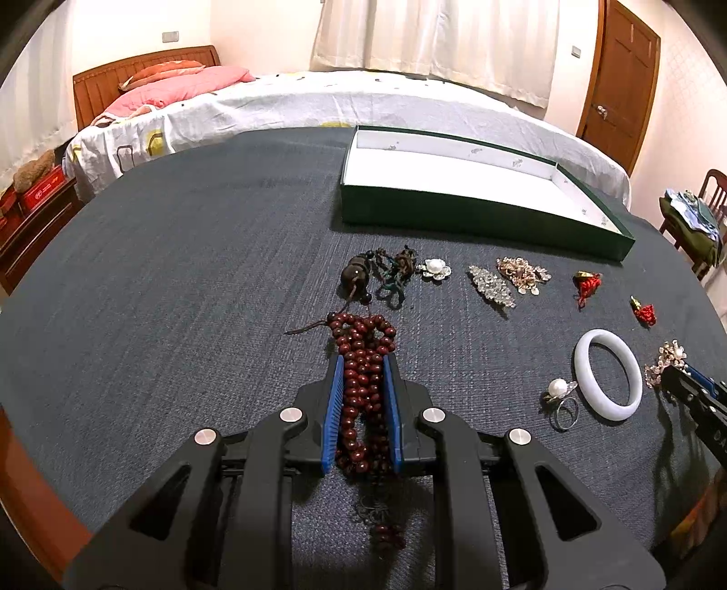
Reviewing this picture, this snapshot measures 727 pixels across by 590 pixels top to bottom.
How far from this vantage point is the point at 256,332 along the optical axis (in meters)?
0.144

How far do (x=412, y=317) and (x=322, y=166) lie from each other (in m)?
0.225

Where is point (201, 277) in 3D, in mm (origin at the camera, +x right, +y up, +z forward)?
(-112, 11, 170)

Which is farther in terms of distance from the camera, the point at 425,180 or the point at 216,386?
the point at 425,180

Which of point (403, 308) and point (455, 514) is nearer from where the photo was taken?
point (455, 514)

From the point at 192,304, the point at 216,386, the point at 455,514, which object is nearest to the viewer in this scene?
the point at 455,514

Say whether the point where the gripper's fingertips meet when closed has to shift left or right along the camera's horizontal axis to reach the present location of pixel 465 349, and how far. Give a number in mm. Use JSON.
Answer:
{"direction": "right", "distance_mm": 56}

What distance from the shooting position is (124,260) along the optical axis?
179mm

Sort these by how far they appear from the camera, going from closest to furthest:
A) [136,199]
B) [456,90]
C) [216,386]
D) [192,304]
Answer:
[216,386] < [192,304] < [136,199] < [456,90]

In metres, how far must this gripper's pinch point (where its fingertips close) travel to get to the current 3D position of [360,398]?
0.024

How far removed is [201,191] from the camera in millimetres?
257

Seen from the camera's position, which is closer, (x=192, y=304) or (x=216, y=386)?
(x=216, y=386)

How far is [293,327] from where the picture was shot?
14.8cm

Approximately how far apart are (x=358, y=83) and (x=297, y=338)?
85.5 cm

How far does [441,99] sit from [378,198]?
1.595 feet

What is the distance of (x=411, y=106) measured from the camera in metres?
0.504

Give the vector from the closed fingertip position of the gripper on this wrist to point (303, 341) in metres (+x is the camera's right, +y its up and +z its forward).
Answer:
(-0.031, 0.010, 0.012)

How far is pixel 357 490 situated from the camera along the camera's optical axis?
94 mm

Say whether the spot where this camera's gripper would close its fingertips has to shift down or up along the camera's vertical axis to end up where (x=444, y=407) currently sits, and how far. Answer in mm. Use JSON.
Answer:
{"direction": "down", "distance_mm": 19}

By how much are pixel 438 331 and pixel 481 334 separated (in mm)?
27

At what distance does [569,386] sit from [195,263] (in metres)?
0.254

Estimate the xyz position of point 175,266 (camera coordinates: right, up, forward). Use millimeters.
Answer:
(-142, 20, 176)

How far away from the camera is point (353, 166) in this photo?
302 millimetres

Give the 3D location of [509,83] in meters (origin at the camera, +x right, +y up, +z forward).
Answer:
(0.976, 1.414, 1.295)

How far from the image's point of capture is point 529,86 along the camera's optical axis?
1.281m

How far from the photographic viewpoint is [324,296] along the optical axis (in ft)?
0.542

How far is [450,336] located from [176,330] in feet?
0.527
